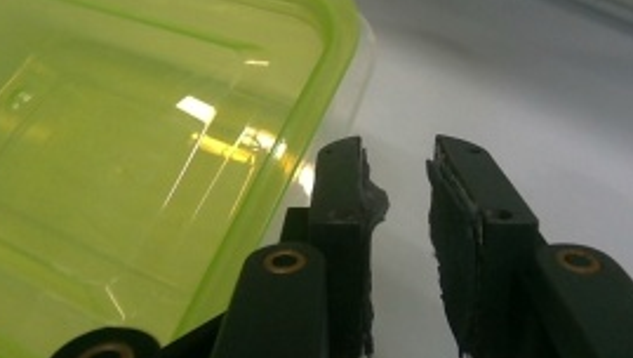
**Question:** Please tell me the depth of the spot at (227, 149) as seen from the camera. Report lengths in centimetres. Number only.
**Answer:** 16.7

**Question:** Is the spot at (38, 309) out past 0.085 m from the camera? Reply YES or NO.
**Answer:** YES

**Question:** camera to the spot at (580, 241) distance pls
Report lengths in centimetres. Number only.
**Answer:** 13.2

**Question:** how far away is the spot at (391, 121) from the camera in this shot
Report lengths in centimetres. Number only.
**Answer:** 15.8

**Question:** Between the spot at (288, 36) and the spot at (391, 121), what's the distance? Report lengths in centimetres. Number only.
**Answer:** 5.0

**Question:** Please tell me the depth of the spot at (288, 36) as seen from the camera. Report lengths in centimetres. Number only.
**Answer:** 17.8

